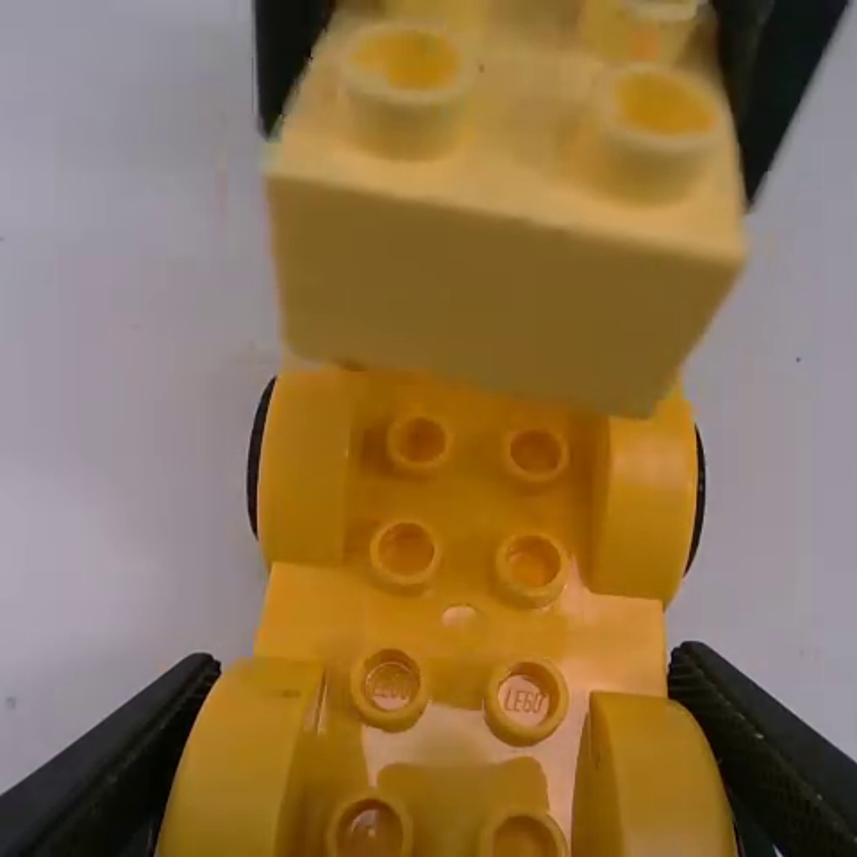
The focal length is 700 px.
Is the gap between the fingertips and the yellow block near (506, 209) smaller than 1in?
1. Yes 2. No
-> 2
